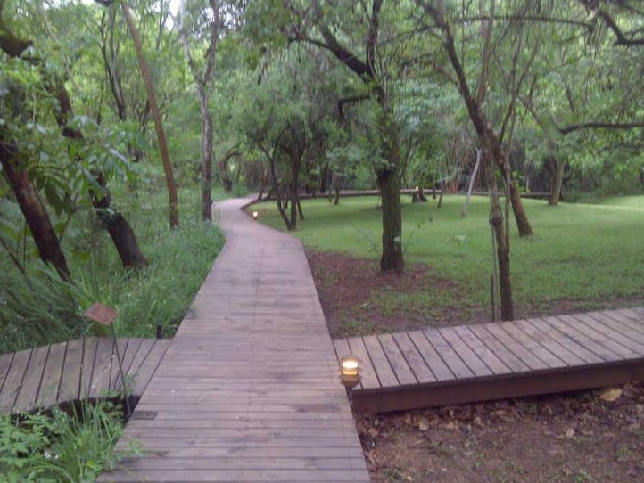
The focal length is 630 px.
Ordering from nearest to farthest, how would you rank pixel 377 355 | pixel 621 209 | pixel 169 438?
1. pixel 169 438
2. pixel 377 355
3. pixel 621 209

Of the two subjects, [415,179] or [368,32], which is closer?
[368,32]

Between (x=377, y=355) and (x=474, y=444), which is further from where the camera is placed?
(x=377, y=355)

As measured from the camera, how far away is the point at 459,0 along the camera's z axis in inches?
345

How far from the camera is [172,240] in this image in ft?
37.8

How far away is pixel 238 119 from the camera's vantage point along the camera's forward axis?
59.4 feet

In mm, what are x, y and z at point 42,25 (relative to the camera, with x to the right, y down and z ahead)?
(-4669, -3613, 10502)

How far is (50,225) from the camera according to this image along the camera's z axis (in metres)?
6.53

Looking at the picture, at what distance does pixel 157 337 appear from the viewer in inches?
227

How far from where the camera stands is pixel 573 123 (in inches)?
412

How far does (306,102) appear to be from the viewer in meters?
14.6

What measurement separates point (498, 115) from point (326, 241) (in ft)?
30.6

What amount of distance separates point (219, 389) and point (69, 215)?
2972 mm

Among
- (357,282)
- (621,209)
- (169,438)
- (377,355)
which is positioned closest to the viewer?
(169,438)

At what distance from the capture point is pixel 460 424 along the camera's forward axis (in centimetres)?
461

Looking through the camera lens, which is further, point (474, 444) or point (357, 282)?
point (357, 282)

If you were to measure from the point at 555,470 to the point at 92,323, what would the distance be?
3.98 meters

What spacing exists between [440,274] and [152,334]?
536 centimetres

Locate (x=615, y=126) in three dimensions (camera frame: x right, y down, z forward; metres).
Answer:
(4.76, -1.87, 10.06)

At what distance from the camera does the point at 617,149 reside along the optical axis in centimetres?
1445

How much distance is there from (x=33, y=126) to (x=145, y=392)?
2.38m

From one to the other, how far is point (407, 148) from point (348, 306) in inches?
477

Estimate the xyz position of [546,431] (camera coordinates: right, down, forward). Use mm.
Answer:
(1602, 1359, 4462)
